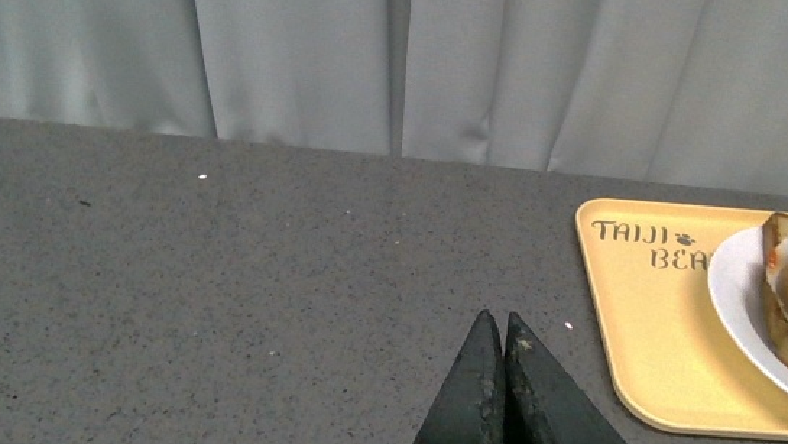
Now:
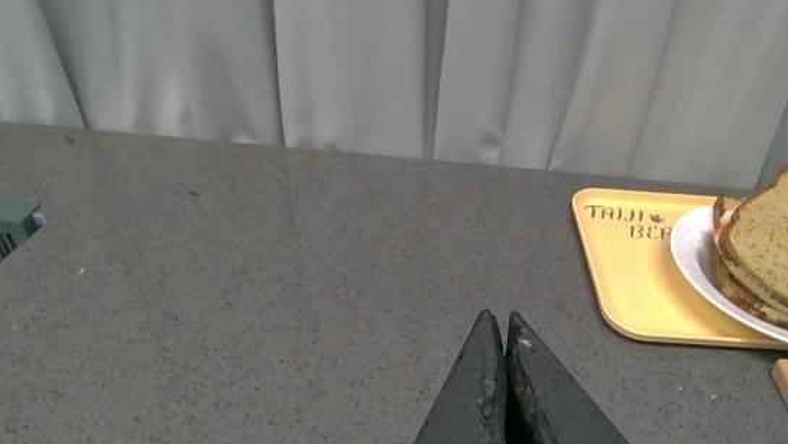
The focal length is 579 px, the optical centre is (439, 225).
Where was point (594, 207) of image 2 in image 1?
[605, 223]
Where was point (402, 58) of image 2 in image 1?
[358, 28]
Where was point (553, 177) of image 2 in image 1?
[551, 180]
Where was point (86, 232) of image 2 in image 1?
out of view
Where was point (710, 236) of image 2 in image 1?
[760, 271]
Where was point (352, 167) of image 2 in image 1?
[297, 167]
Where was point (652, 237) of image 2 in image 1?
[680, 267]
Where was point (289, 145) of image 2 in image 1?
[222, 136]
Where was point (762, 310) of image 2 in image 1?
out of view
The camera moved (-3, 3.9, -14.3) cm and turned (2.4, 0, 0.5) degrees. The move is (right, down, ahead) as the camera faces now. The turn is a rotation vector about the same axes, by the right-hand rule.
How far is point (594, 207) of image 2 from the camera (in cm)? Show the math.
Same point in image 1: (605, 223)
Lens distortion: small
Corrected for the turn = (605, 223) rotated by (-2.4, 0, -0.5) degrees = (605, 246)
Disparity in y = 246 - 207 = 39 px
Pixels from centre = 246 - 225 = 21 px
Depth = (focal length * move down - pixels from centre * move ahead) / disparity = (579 * 3.9 - 21 * (-14.3)) / 39 = (2258.1 - (-300.3)) / 39 = 2558.4 / 39 = 65.6 cm
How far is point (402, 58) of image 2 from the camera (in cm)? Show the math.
Same point in image 1: (358, 28)
Lens distortion: small
Corrected for the turn = (358, 28) rotated by (-2.4, 0, -0.5) degrees = (357, 55)
Disparity in x = 357 - 402 = -45 px
Pixels from centre = 357 - 439 = -82 px
Depth = (focal length * move right - pixels from centre * move ahead) / disparity = (579 * (-3) - (-82) * (-14.3)) / (-45) = (-1737 - 1172.6) / (-45) = -2909.6 / (-45) = 64.7 cm
